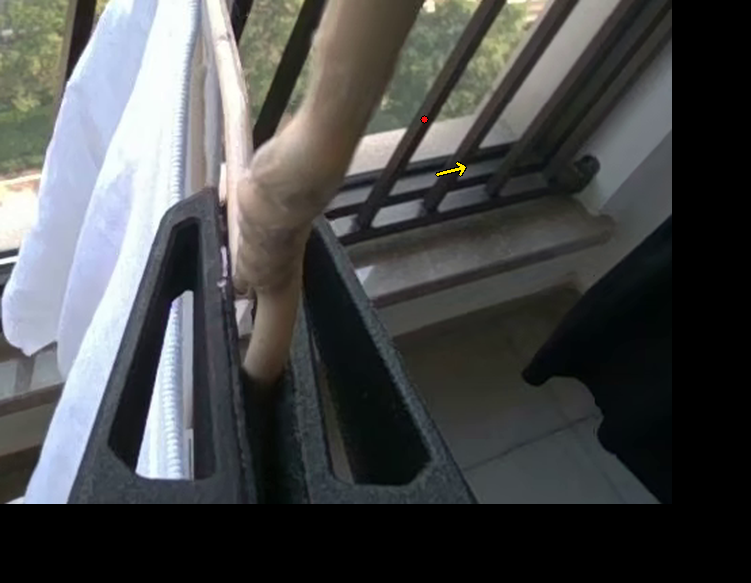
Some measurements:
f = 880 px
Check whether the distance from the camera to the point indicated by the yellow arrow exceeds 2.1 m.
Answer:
no
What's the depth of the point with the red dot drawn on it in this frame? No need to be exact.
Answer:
1.1 m.
